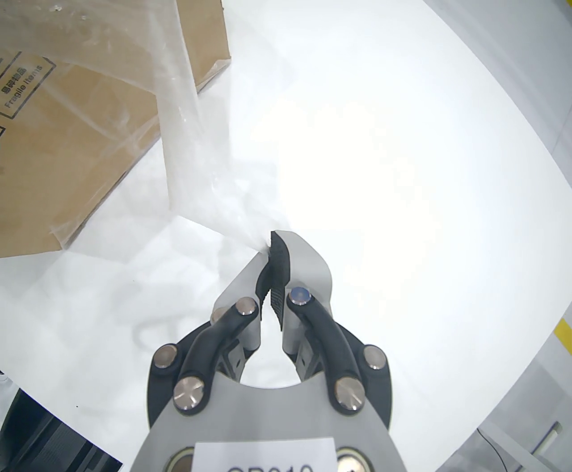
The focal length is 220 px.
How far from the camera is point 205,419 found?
6.8 cm

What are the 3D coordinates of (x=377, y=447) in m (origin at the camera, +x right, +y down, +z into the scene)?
(0.031, 0.065, 0.064)

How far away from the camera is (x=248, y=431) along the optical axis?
65mm

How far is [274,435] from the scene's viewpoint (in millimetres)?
65

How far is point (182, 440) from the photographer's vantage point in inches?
2.57

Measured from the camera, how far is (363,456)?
6.3 cm

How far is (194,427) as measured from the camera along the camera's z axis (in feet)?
0.22

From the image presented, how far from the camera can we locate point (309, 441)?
0.209 ft

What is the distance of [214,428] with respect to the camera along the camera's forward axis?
0.07 metres
